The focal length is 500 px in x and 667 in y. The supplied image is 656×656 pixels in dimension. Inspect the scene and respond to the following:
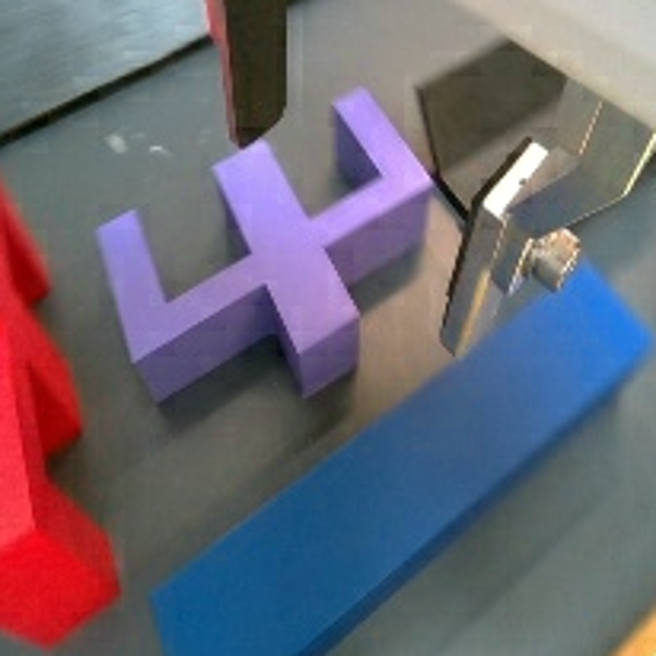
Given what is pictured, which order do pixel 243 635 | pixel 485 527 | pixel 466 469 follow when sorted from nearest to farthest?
pixel 243 635, pixel 466 469, pixel 485 527

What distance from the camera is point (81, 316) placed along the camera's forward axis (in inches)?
10.23

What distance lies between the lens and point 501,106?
0.949 feet

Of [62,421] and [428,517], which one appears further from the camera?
[62,421]

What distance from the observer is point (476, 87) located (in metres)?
0.281

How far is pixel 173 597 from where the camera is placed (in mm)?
165

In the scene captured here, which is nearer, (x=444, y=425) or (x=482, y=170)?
(x=444, y=425)

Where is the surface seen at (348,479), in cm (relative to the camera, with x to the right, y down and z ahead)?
(0.7, 4.1, 18.0)

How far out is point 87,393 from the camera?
240 mm

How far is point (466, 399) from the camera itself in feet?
0.627

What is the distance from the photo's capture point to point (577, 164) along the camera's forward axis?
9.8 centimetres

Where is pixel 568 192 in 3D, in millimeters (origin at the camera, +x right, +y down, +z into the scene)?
(49, -21, 102)

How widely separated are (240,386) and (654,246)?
0.732ft

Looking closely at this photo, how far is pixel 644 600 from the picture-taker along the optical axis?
0.194 m

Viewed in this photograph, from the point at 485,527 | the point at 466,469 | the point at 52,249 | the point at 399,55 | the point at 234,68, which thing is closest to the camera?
the point at 234,68

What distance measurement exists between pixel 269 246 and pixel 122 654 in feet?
0.461

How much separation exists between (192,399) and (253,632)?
0.325ft

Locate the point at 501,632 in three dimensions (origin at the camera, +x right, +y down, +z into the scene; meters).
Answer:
(0.066, 0.086, 0.191)

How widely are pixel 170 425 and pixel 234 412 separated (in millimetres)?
30

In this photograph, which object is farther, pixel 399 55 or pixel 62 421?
pixel 399 55

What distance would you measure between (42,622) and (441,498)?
0.147 metres

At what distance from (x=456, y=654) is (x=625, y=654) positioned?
2.23 inches

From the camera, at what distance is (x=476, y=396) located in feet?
0.629
